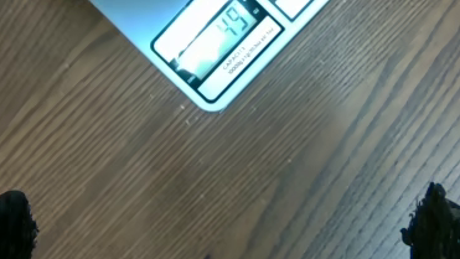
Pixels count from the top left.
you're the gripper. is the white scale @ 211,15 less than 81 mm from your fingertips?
No.
